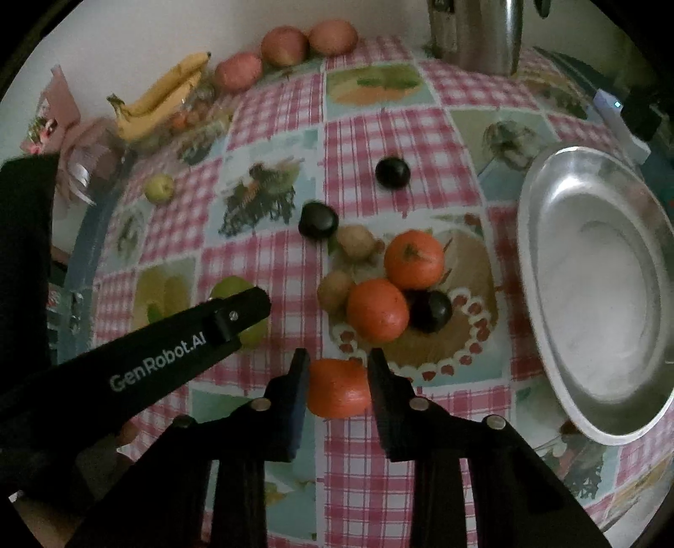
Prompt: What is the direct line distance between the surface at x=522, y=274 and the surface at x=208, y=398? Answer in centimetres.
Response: 23.7 cm

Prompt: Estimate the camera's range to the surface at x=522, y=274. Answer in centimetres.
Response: 11.3 cm

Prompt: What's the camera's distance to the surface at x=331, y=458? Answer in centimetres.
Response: 14.4 cm

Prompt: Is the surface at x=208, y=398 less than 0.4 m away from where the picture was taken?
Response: yes

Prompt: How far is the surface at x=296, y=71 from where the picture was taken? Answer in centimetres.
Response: 27.7 cm

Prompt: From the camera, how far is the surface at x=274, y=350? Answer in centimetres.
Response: 17.6 cm

